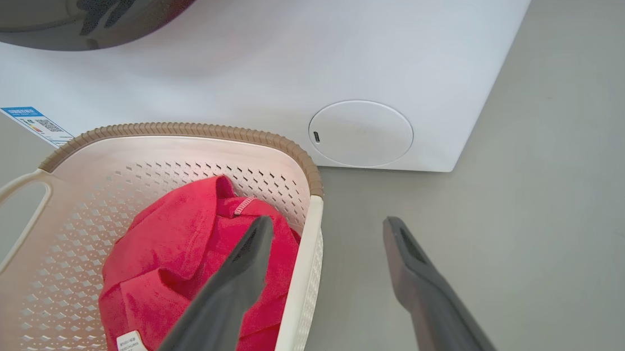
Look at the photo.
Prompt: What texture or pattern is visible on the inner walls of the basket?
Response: The inner walls of the basket are covered with rows of small perforated holes.

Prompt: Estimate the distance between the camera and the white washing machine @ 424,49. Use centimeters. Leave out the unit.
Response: 24.1

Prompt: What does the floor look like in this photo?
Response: A plain grey floor.

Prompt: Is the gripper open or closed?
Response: It is open.

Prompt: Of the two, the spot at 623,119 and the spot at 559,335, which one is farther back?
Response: spot at 623,119

